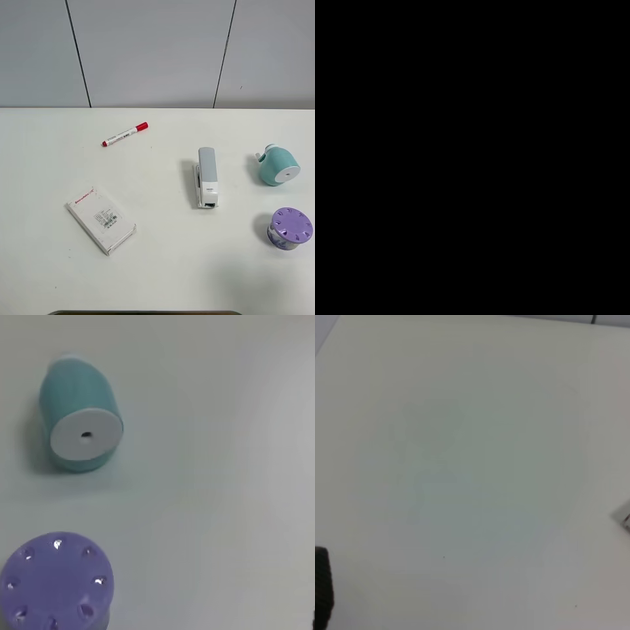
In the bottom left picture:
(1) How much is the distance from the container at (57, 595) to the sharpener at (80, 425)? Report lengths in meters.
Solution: 0.132 meters
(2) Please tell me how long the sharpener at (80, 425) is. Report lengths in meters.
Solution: 0.098 meters
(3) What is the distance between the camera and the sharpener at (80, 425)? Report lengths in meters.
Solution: 0.418 meters
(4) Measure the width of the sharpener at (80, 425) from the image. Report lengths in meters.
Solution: 0.060 meters
